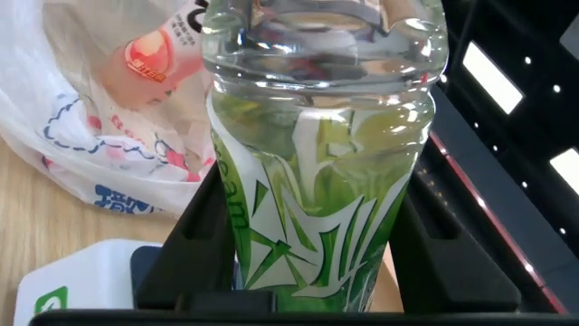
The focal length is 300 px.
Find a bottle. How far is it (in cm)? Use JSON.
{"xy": [327, 67], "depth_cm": 7.1}
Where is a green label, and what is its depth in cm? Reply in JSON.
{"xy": [52, 300], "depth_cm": 14.4}
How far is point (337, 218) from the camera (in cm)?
7.9
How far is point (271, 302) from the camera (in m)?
0.062
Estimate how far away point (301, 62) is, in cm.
7.1
